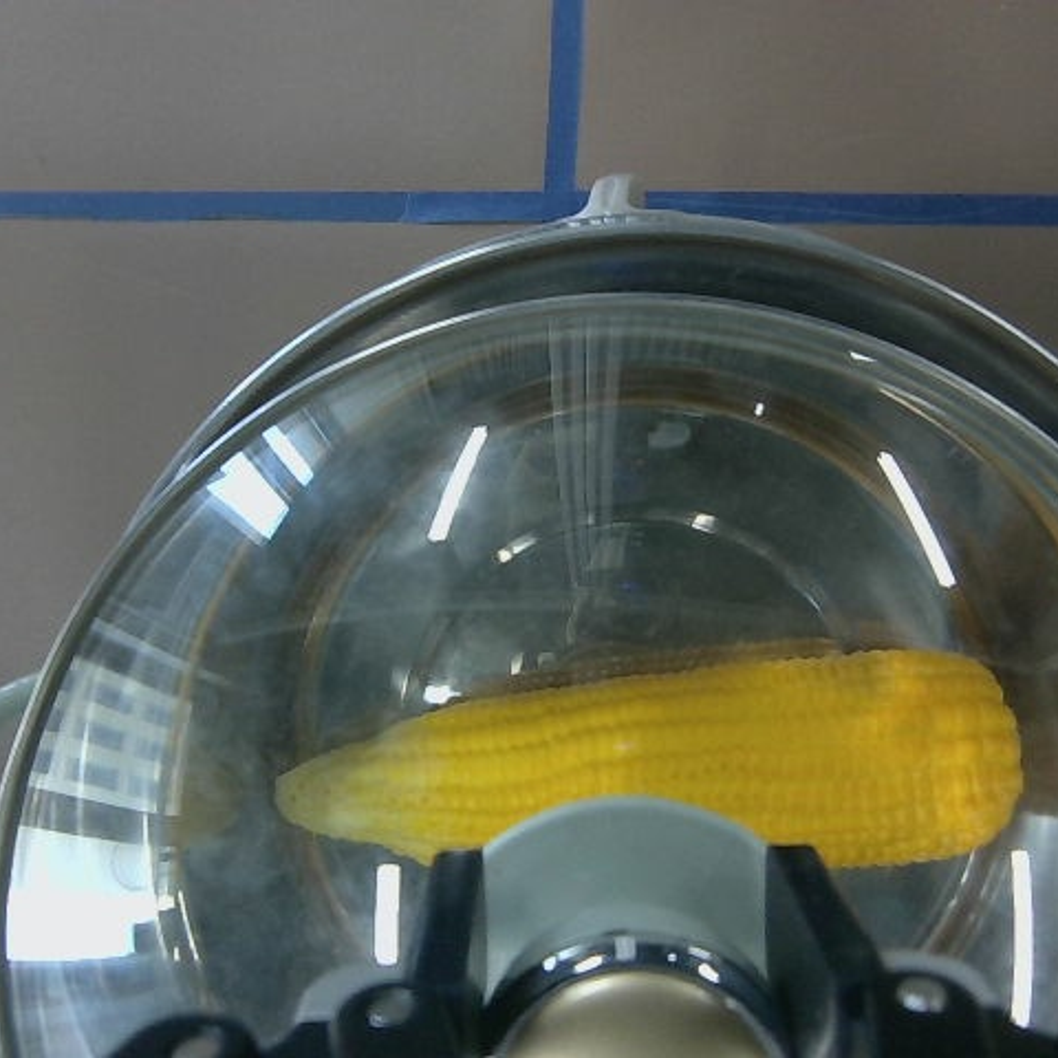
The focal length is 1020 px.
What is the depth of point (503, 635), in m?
0.284
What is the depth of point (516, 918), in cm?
14.1
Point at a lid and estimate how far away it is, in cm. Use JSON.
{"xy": [538, 494], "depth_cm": 26.7}
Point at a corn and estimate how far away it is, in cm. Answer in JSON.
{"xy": [873, 759], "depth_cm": 23.0}
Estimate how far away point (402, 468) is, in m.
0.244
